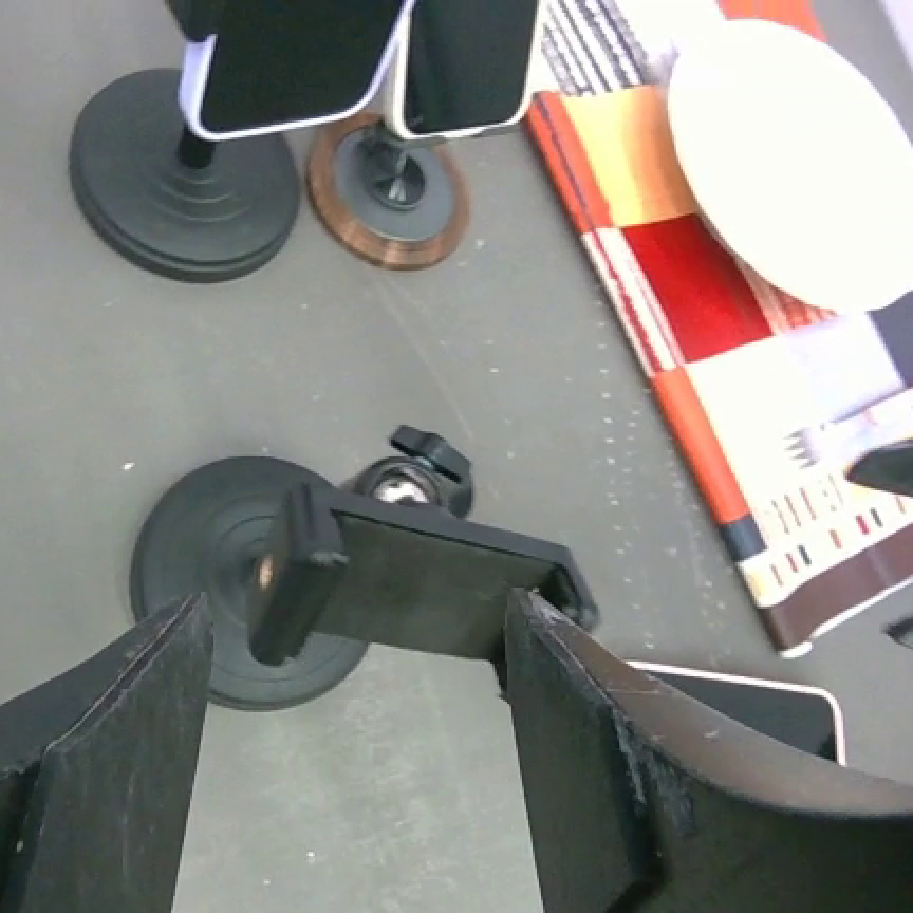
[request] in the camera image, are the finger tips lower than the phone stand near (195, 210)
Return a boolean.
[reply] true
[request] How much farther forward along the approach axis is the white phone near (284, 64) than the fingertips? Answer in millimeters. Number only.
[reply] 207
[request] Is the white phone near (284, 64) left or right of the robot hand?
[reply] left
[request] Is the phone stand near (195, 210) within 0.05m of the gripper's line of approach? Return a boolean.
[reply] false
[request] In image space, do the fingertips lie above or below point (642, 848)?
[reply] above
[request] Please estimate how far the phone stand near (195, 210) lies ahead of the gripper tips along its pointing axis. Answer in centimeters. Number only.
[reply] 27.7
